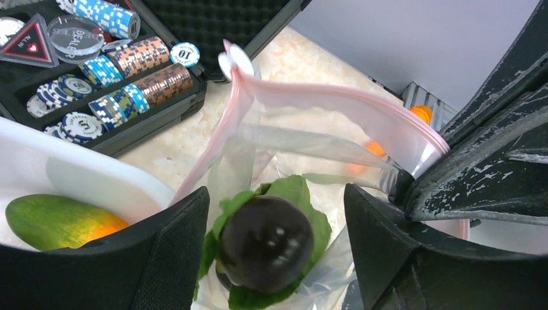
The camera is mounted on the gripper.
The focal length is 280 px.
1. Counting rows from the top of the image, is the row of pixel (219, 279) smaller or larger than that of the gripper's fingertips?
Larger
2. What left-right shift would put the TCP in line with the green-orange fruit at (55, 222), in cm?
20.8 cm left
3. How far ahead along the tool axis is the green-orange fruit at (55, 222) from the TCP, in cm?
Roughly 3.6 cm
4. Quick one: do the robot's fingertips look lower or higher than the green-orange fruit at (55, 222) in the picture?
Higher
